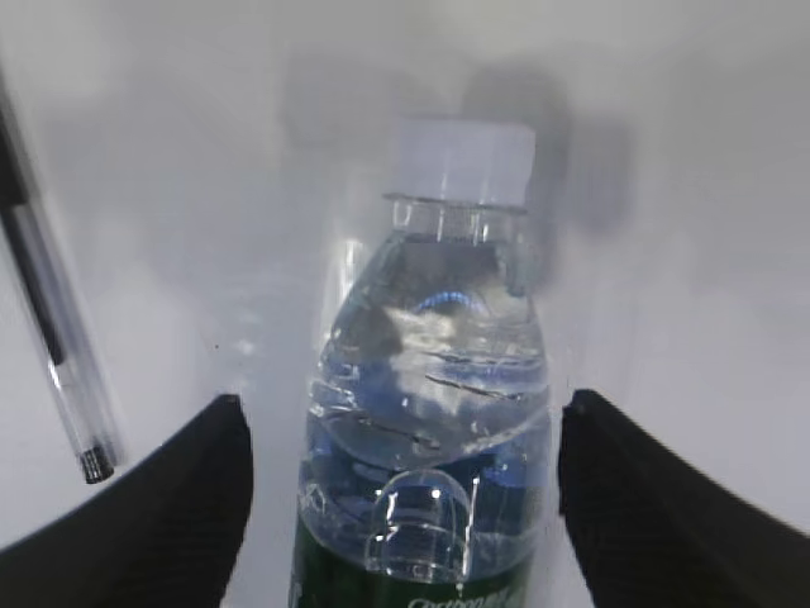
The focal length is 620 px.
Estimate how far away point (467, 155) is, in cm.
12.6
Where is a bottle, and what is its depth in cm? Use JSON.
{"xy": [425, 462], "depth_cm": 12.7}
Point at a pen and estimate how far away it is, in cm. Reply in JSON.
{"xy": [74, 376], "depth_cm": 18.6}
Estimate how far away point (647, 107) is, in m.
0.162
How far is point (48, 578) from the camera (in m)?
0.064
